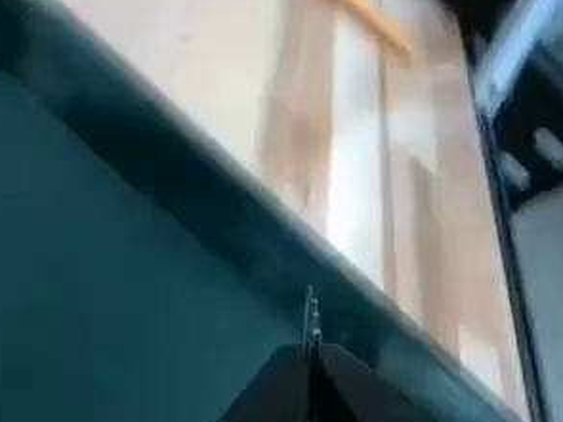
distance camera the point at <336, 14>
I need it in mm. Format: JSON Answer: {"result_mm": 386}
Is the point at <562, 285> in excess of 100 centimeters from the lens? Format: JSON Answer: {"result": true}
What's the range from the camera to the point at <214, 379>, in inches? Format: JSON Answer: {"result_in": 7.4}
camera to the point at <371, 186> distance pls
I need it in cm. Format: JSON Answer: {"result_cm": 31.3}
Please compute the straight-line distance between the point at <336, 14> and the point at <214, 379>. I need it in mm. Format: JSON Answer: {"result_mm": 267}
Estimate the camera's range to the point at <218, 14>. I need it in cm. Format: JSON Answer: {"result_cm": 29.7}
